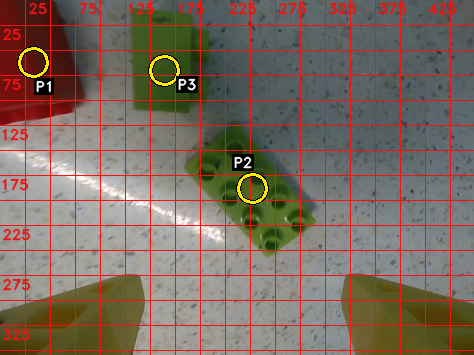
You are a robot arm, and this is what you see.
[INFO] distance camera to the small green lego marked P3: 4in
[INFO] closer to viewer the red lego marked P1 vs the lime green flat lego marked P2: the red lego
